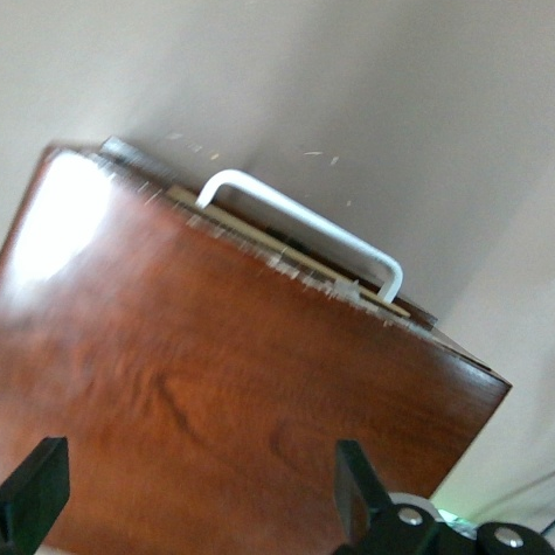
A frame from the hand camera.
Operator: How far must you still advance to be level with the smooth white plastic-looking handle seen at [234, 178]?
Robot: About 6.3 inches
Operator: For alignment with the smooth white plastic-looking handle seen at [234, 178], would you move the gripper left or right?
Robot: Right
